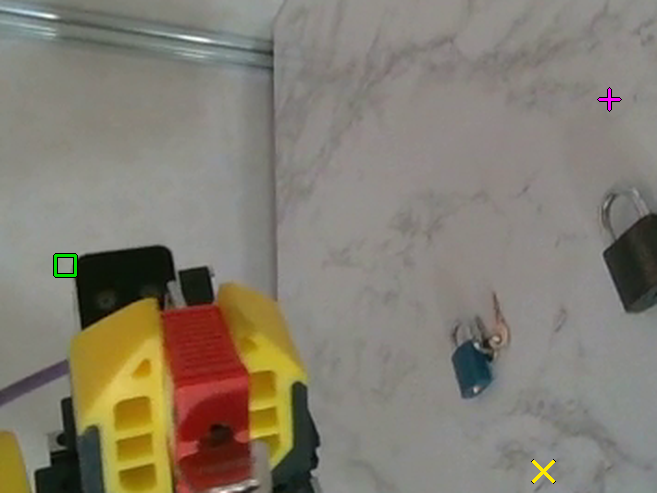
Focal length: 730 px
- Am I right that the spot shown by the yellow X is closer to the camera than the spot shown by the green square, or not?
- Yes
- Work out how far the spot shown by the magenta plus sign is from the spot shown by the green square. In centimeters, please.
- Approx. 63.0 cm
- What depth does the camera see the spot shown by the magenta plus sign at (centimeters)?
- Approx. 31.7 cm
